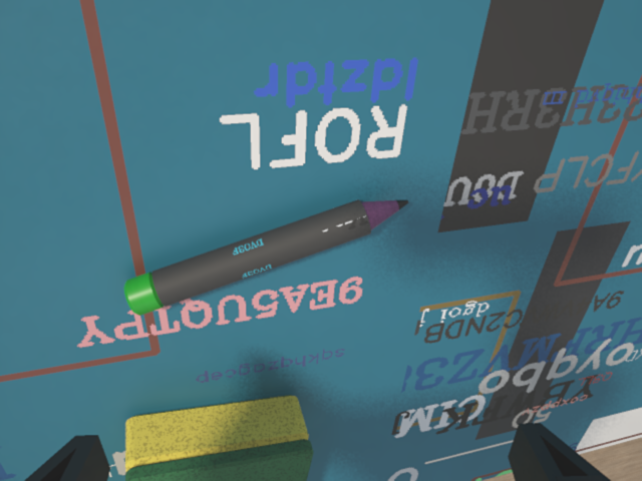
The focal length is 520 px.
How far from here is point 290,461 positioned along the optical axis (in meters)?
0.189

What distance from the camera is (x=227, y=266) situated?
0.493ft

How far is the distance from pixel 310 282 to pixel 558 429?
20.8 centimetres

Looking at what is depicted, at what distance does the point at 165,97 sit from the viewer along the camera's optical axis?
5.02 inches

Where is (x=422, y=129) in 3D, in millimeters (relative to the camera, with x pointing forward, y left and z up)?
(154, -30, 33)

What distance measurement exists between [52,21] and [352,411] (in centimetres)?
18.4

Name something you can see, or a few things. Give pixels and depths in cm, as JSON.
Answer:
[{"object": "marker", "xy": [256, 255], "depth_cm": 15.1}]

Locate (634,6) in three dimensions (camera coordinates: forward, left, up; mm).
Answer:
(149, -90, 67)

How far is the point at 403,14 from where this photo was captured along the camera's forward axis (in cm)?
13.2

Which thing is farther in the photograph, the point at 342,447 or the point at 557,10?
the point at 342,447

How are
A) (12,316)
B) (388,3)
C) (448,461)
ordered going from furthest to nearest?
(448,461) → (12,316) → (388,3)

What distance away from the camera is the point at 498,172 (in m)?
0.172

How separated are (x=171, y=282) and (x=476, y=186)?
0.334 feet

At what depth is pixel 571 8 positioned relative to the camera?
0.144 meters

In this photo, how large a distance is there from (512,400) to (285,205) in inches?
6.99

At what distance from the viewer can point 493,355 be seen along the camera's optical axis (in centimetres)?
23.5

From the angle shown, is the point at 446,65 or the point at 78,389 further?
the point at 78,389

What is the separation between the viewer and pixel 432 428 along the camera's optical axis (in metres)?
0.258
